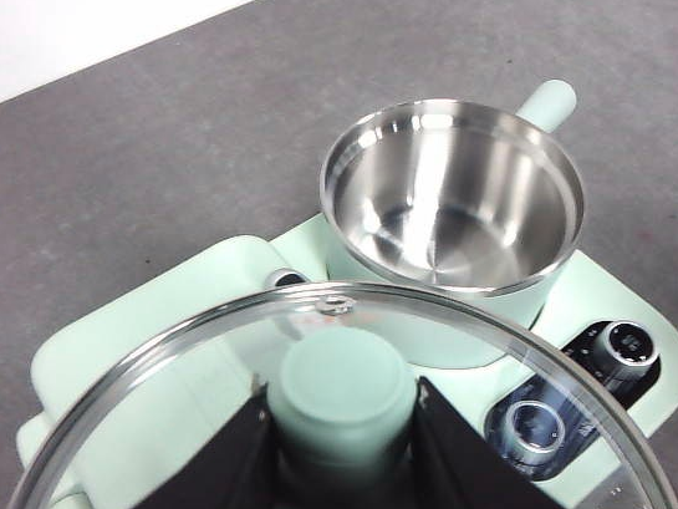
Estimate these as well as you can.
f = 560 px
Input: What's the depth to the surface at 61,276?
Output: about 0.469 metres
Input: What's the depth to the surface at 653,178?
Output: about 0.531 metres
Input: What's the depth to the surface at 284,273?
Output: about 0.324 metres
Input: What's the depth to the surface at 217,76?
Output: about 0.628 metres
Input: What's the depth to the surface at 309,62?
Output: about 0.642 metres
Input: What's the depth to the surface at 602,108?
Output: about 0.591 metres
